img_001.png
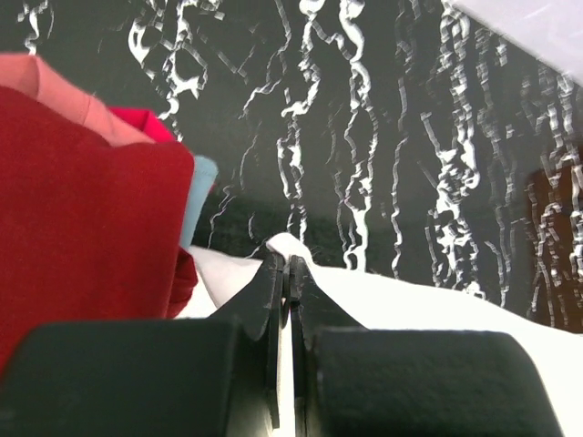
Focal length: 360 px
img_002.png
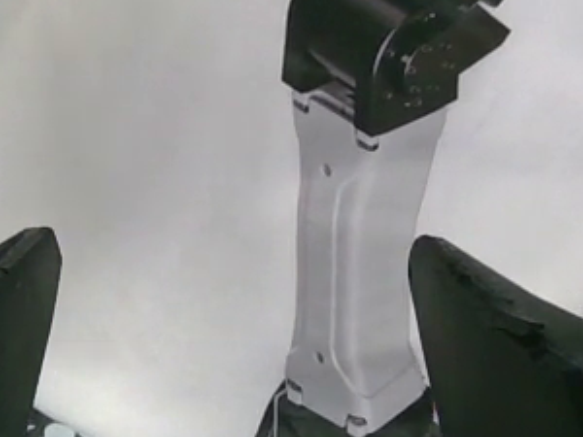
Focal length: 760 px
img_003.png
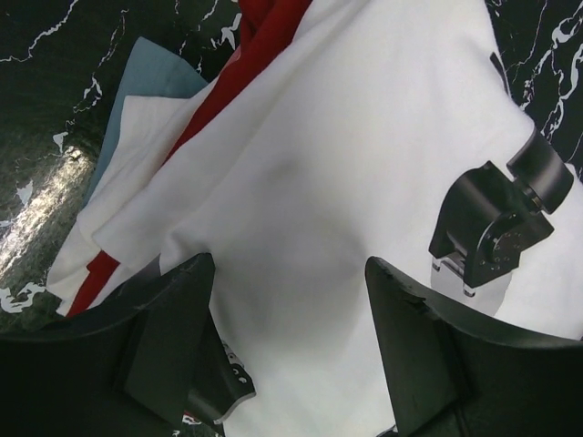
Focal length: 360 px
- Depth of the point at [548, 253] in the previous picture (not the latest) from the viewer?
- roughly 24.8 centimetres
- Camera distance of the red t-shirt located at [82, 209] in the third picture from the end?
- roughly 10.7 centimetres
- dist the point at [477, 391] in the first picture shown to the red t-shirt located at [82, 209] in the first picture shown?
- roughly 11.3 centimetres
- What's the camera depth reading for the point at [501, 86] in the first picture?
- roughly 40.8 centimetres
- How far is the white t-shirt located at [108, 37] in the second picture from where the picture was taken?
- roughly 20.6 centimetres
